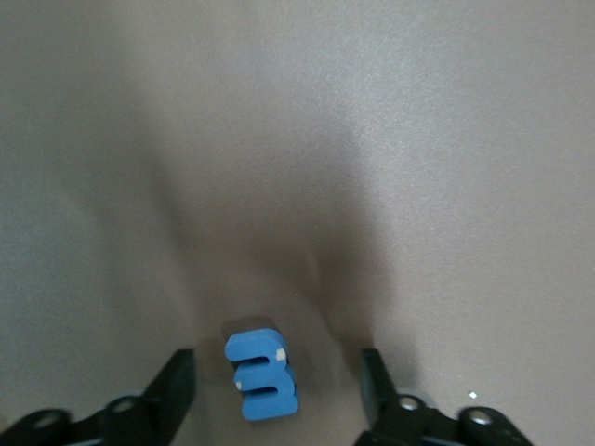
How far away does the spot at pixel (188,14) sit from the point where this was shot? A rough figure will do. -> 13cm
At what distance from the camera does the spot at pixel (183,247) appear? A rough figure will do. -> 14cm
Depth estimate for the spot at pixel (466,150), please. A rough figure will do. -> 13cm
